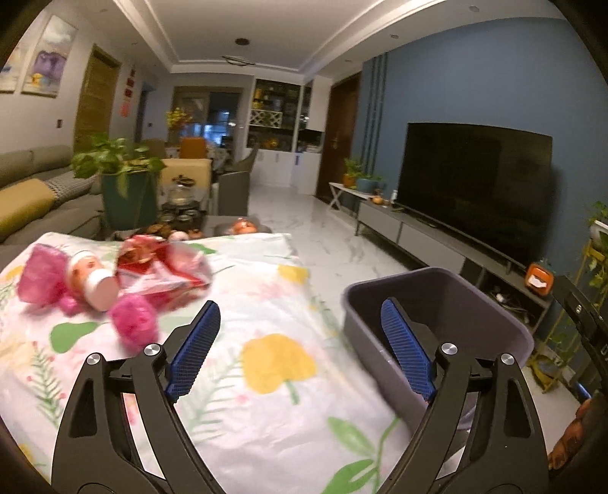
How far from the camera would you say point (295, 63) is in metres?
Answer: 3.445 m
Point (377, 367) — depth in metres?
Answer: 0.193 m
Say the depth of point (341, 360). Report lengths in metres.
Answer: 0.225 m
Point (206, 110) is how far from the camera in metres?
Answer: 3.893 m
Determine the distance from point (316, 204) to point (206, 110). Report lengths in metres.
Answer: 3.041 m
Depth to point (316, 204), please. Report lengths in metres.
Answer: 3.612 m
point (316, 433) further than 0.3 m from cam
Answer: no
